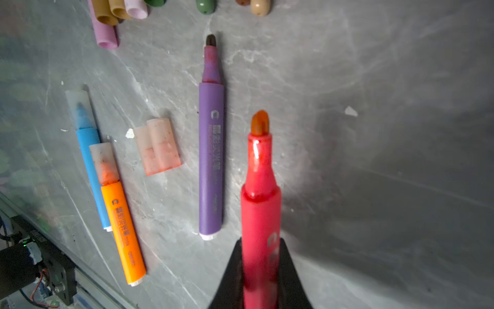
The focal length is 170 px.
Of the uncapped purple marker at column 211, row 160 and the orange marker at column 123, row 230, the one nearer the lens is the uncapped purple marker.
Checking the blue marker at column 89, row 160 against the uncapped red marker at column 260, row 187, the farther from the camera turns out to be the blue marker.
